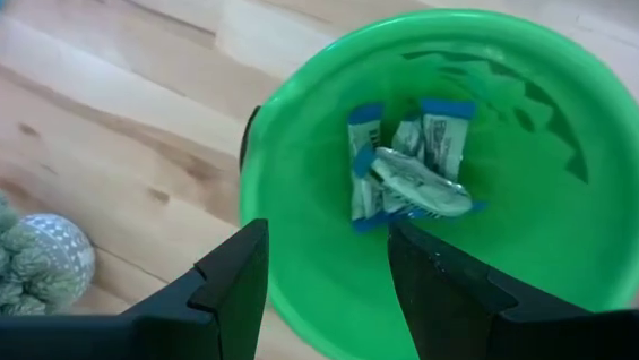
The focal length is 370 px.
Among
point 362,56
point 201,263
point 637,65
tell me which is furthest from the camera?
point 637,65

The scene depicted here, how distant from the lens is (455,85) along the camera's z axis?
0.227 meters

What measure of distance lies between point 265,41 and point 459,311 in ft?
0.838

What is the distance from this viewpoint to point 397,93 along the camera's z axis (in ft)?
0.837

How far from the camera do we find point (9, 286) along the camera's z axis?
0.255 m

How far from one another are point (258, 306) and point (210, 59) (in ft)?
0.809

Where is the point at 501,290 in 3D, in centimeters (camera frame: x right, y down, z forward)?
(3.2, 1.9, 6.6)

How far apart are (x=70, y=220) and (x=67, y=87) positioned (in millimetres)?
128

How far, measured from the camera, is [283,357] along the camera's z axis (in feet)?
1.134

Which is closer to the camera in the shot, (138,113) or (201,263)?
(201,263)

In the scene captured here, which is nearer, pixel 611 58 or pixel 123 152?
pixel 611 58

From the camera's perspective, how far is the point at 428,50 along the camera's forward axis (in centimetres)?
16.1

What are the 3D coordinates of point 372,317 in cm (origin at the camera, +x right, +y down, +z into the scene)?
(2.9, 7.5, 20.1)

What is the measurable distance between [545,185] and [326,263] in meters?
0.126

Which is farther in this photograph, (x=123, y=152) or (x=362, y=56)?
(x=123, y=152)

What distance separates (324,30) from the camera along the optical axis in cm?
27.0

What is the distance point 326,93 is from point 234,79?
0.147m

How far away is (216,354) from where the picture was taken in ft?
0.197

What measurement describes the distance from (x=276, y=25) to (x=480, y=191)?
7.49 inches

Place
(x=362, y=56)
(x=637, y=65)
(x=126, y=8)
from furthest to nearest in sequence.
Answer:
(x=126, y=8) → (x=637, y=65) → (x=362, y=56)

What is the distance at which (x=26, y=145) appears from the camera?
0.337 m

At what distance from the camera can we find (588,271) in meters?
0.165

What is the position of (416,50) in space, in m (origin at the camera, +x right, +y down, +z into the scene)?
(0.042, -0.056, 0.160)
